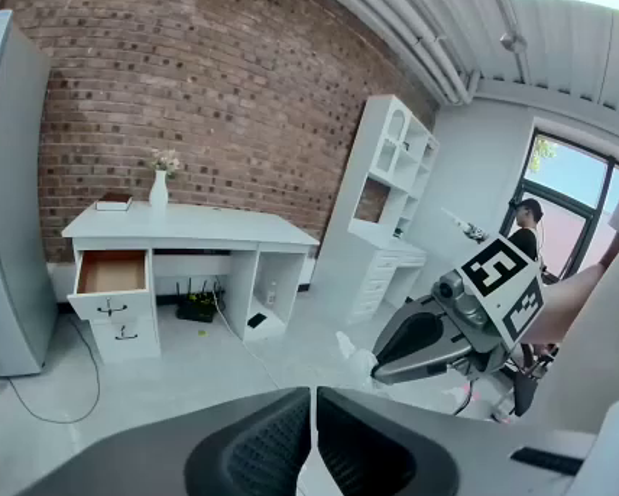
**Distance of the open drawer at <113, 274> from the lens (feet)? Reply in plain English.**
From the lens, the open drawer at <113, 274> is about 3.0 feet away.

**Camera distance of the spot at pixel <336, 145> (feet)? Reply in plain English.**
The distance between the lens and the spot at pixel <336, 145> is 6.9 feet.

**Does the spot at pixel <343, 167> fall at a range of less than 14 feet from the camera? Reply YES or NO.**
YES

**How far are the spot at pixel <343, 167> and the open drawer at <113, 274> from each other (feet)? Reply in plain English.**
The 3D distance between the spot at pixel <343, 167> and the open drawer at <113, 274> comes to 7.0 feet.

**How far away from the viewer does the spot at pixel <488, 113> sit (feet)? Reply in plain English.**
Along the camera's viewing axis, the spot at pixel <488, 113> is 7.4 feet out.

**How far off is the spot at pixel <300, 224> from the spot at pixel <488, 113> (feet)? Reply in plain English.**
The estimated distance from the spot at pixel <300, 224> to the spot at pixel <488, 113> is 9.6 feet.

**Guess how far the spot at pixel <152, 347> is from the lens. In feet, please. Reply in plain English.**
The camera depth at the spot at pixel <152, 347> is 3.6 feet.

